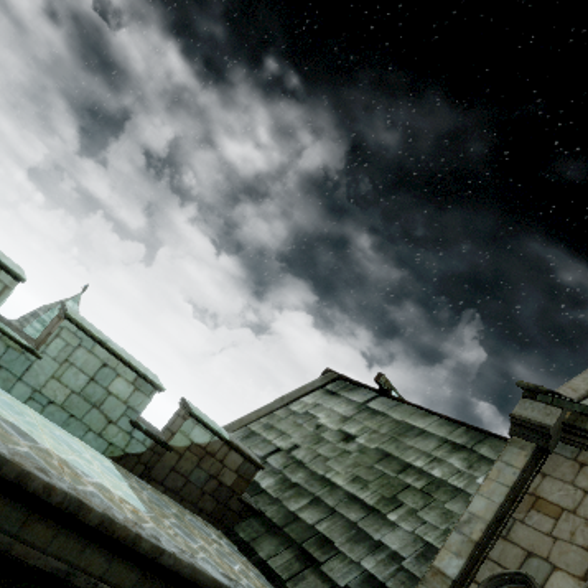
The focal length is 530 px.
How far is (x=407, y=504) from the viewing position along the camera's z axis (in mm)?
10944

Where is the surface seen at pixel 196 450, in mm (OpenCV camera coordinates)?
(-2003, 3217, 10311)

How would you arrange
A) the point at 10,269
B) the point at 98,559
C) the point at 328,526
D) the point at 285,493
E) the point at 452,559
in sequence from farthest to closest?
the point at 285,493, the point at 328,526, the point at 10,269, the point at 452,559, the point at 98,559

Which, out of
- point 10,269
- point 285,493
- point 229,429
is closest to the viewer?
point 10,269

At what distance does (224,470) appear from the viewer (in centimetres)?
1076

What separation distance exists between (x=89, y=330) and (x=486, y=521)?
687cm

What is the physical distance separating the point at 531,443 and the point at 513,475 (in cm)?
55

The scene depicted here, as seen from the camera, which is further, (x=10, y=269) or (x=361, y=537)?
(x=361, y=537)

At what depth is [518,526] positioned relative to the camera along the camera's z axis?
7416mm

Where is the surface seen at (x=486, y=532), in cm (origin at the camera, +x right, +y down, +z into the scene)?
(266, 338, 749)

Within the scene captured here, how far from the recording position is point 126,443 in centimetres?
939

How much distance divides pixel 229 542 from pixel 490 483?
5336 millimetres

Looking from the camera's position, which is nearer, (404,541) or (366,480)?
(404,541)

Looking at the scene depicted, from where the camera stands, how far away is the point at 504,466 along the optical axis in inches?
313

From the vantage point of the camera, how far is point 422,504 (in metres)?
10.9

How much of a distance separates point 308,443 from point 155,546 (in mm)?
8353

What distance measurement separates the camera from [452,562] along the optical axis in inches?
291

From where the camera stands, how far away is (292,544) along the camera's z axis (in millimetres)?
10284

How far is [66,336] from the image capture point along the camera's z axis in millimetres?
8572

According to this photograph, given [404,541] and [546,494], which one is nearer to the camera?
[546,494]

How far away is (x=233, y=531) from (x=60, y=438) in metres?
4.87

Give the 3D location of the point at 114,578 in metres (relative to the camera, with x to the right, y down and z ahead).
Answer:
(-2.07, 3.30, 5.59)

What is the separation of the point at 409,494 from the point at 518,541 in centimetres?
409
